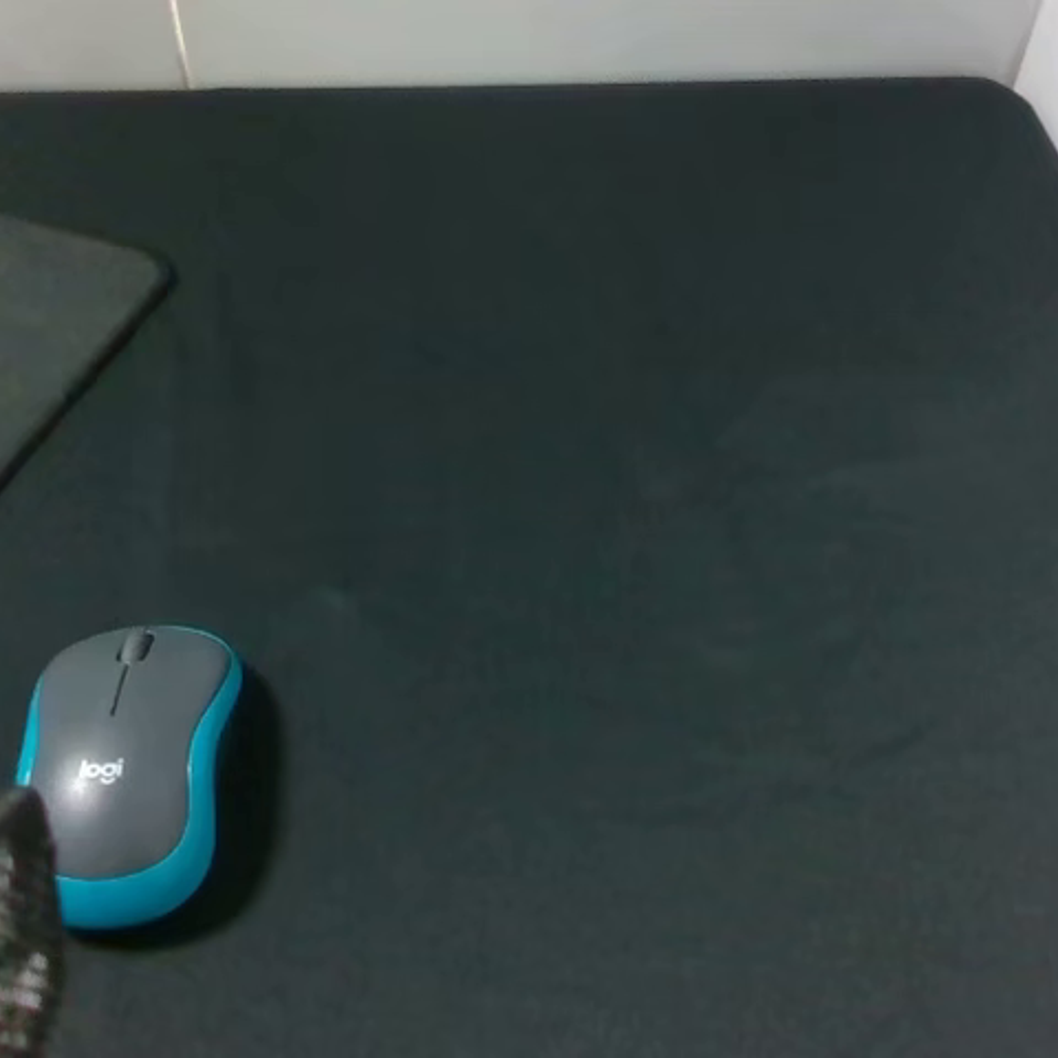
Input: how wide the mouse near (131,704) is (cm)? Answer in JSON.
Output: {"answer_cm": 5.4}
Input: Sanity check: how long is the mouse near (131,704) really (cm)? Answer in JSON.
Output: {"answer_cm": 8.7}
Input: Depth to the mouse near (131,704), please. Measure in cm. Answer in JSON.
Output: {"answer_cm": 37.8}
